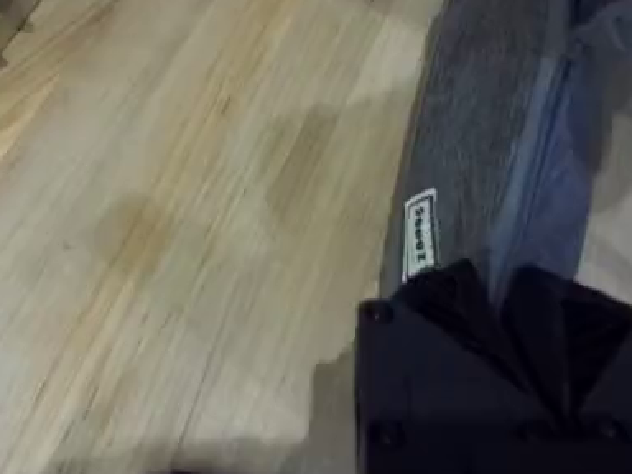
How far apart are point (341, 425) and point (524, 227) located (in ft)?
0.369

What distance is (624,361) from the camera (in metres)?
0.117

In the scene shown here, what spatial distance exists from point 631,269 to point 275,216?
0.171 m

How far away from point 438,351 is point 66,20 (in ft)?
0.935

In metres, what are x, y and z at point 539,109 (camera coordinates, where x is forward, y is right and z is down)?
(0.200, 0.076, -0.043)

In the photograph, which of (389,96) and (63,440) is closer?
(63,440)

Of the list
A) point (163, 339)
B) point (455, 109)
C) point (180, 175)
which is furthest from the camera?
point (180, 175)

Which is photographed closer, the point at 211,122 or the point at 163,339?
the point at 163,339

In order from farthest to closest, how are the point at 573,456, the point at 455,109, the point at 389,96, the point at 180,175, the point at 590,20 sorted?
the point at 389,96, the point at 180,175, the point at 455,109, the point at 590,20, the point at 573,456

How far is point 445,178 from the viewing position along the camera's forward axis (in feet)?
0.745

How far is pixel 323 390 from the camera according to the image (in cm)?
25.3

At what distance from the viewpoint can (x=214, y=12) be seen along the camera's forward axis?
0.327 m

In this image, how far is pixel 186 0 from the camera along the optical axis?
32.9cm

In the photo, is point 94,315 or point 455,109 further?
point 94,315

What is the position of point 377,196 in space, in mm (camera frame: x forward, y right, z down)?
(288, 30, -20)

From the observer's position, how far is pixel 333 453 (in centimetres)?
24.4

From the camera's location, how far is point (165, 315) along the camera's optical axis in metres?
0.263

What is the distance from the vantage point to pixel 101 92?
11.99 inches

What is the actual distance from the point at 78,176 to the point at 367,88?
0.490 ft

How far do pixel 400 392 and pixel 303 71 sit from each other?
23.1 cm

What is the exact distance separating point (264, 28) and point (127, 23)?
0.235ft

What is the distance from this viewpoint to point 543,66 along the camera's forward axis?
20.1 centimetres

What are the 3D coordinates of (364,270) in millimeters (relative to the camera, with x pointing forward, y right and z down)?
(274, 22, 15)
